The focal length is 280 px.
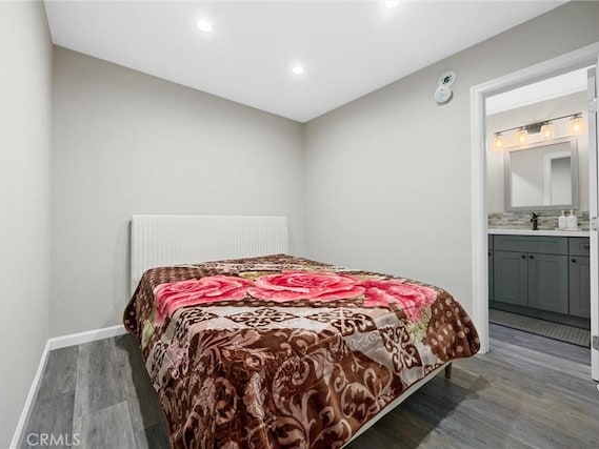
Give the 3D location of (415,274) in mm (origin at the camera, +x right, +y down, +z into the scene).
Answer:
(1125, 489, 2618)

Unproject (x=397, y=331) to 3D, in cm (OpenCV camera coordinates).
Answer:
(45, 49, 125)

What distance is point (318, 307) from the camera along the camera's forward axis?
4.20ft

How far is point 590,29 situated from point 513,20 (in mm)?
460

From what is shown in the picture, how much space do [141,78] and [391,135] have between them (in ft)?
8.34

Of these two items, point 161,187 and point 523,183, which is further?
point 523,183

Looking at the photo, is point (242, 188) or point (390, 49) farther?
point (242, 188)

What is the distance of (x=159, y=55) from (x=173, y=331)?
238cm

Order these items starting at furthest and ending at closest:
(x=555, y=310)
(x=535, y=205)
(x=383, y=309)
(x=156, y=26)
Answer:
(x=535, y=205) > (x=555, y=310) > (x=156, y=26) > (x=383, y=309)

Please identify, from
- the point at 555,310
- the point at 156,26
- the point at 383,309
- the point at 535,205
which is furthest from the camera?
the point at 535,205

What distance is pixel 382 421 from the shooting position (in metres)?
1.38

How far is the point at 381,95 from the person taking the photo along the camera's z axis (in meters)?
2.93

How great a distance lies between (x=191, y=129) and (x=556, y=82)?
3961 mm

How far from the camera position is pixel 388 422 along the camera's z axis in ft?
4.51

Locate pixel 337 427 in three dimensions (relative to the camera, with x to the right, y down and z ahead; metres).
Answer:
(0.13, 0.69, 0.93)

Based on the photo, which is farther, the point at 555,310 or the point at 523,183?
the point at 523,183

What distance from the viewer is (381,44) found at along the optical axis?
224cm

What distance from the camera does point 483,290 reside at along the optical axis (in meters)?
2.16

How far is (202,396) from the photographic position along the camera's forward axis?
873 mm

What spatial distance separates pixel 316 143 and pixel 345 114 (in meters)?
0.62

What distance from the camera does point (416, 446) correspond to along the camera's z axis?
3.99 ft

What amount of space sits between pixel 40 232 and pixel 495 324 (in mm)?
3932

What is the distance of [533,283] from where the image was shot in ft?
9.40
